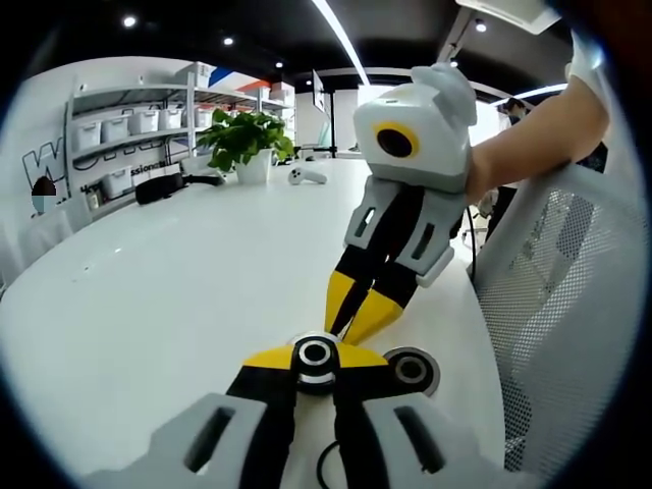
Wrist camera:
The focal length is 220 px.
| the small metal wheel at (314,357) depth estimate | 11.9 cm |
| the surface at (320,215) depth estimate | 40.8 cm |
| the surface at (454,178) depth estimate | 10.8 cm |
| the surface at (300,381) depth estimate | 10.9 cm |
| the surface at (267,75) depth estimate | 350.8 cm |
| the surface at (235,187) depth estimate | 69.5 cm |
